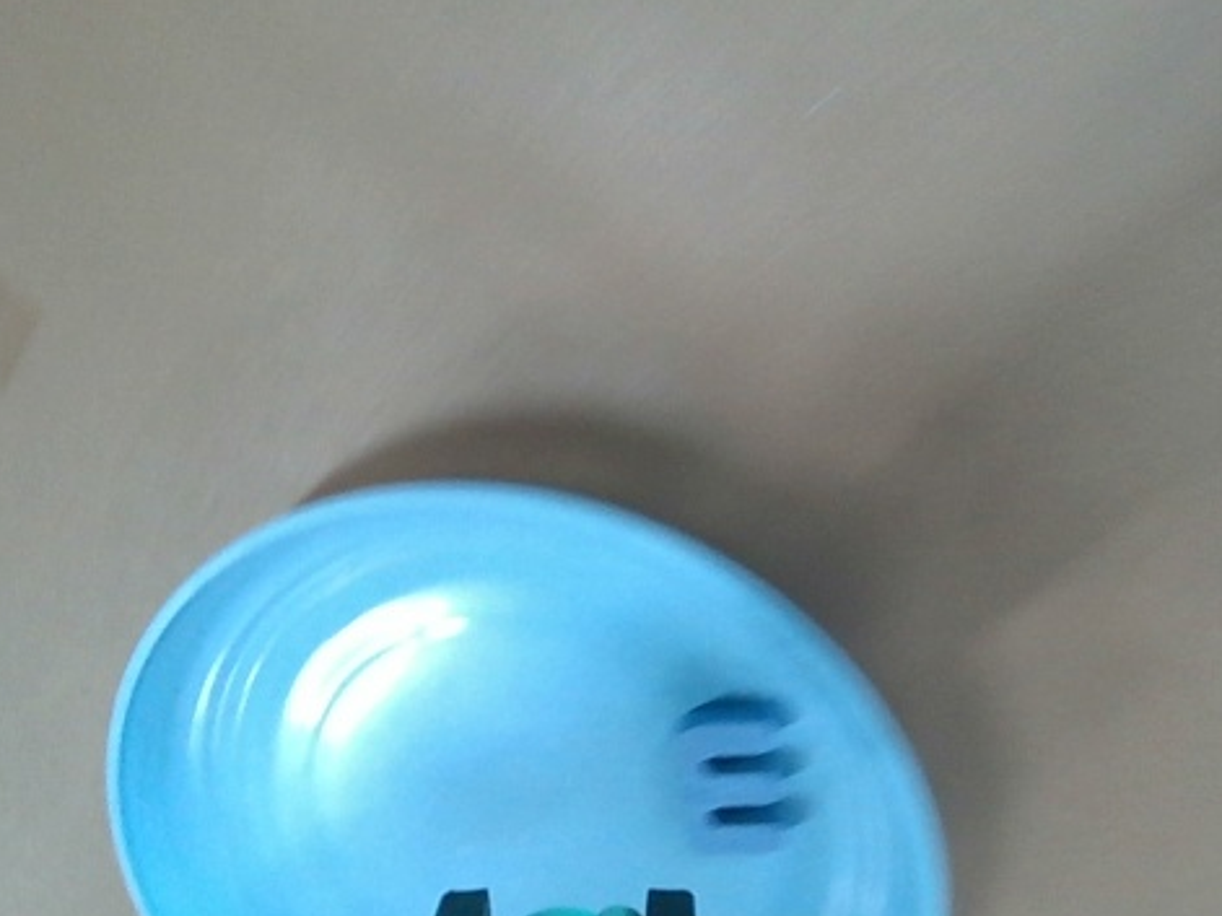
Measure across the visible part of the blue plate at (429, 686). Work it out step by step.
Actual size ≈ 18.6 cm
Opposite edges: (109, 776), (914, 761)
Size in pixels = √((914 - 109)² + (776 - 761)²) = 805 px
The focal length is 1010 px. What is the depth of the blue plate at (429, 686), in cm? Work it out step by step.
Depth = focal length × actual size / size in pixels = 1010 × 18.6 / 805 = 23.3 cm
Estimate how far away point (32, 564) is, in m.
0.250
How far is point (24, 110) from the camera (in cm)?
20.6
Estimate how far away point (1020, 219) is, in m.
0.182
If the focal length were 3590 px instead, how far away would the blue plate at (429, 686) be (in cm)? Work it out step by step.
Depth = focal length × actual size / size in pixels = 3590 × 18.6 / 805 = 82.9 cm
